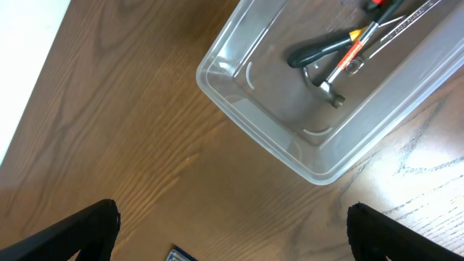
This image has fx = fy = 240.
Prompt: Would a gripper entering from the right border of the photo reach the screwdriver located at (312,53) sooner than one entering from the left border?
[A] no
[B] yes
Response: [B]

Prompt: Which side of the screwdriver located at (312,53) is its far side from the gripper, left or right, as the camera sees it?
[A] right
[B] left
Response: [A]

